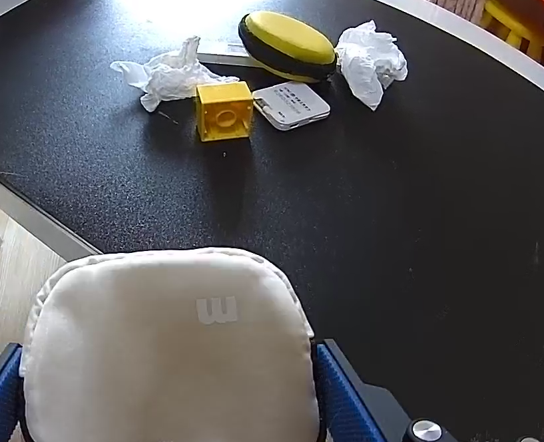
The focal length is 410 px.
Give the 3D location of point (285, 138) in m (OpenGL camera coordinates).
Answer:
(0.010, 0.053, -0.264)

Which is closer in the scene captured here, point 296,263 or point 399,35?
point 296,263

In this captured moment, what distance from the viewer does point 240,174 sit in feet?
0.785

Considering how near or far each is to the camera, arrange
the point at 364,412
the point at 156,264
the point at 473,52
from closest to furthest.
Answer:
the point at 364,412 < the point at 156,264 < the point at 473,52

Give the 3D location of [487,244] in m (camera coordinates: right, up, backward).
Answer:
(0.144, -0.013, -0.243)

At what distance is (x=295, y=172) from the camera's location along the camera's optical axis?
0.247 meters

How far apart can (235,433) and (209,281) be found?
4.2cm

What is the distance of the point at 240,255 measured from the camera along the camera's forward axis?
11.7cm

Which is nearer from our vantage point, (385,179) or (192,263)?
(192,263)

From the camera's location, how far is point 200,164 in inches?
9.44

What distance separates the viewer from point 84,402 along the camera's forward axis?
0.283ft

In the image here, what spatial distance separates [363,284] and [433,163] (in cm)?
12.1

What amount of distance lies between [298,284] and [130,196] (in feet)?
0.340

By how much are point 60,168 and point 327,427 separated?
207 millimetres

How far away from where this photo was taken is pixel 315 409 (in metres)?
0.102

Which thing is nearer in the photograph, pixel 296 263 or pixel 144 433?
pixel 144 433

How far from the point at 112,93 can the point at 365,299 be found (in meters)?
0.218

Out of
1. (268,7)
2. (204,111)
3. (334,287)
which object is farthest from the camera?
(268,7)

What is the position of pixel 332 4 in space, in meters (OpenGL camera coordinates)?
(0.081, 0.240, -0.414)

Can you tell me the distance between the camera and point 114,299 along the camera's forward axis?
0.101 m

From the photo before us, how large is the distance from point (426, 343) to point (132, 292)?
157 millimetres

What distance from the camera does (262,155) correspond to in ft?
0.825

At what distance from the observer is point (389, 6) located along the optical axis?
44.1cm
